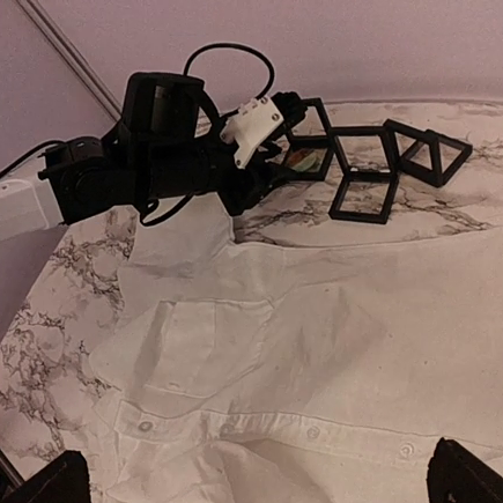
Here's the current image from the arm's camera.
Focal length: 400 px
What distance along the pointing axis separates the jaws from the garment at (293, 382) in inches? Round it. 8 inches.
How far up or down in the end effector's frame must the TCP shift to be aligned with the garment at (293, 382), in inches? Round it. Down by 5 inches.
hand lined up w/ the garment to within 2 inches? No.
